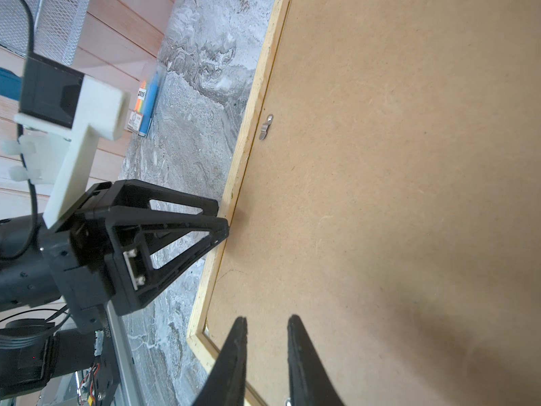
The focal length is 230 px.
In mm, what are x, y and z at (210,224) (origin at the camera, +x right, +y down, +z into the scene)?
(-44, 15, 166)

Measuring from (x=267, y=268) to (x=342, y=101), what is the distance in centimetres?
13.4

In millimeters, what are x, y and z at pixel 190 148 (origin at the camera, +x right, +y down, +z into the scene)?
(-113, -73, 316)

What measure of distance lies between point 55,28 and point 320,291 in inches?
23.73

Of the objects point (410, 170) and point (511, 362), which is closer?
point (511, 362)

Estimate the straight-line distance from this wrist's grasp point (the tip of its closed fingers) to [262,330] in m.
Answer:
0.097

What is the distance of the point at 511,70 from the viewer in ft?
0.357

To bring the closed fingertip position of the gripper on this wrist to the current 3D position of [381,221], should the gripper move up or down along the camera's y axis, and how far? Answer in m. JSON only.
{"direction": "up", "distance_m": 0.039}

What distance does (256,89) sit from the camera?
22.9cm

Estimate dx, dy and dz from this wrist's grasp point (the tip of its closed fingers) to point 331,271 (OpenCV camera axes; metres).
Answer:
(0.042, -0.007, 0.054)

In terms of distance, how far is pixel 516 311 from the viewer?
95mm

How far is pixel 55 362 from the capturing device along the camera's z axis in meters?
0.328

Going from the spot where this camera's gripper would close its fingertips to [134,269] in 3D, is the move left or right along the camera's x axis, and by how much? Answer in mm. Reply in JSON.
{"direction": "left", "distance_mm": 84}

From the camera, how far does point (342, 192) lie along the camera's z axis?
6.06 inches

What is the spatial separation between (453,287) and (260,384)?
0.146 meters

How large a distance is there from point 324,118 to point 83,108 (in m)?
0.154

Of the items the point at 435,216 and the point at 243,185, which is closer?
the point at 435,216

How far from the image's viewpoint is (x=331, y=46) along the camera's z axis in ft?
0.597

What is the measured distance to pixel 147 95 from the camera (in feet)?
1.420

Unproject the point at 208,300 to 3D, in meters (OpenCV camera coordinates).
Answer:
(-0.063, 0.092, 0.229)

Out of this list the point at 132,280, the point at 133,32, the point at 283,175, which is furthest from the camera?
the point at 133,32

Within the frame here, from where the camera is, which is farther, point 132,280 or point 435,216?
point 132,280

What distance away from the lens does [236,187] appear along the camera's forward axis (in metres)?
0.227

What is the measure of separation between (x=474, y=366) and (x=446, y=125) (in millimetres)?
107

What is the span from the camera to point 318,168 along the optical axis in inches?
6.70

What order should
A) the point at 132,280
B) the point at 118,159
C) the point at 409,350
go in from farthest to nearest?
the point at 118,159
the point at 132,280
the point at 409,350

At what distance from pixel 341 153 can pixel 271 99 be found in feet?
0.320
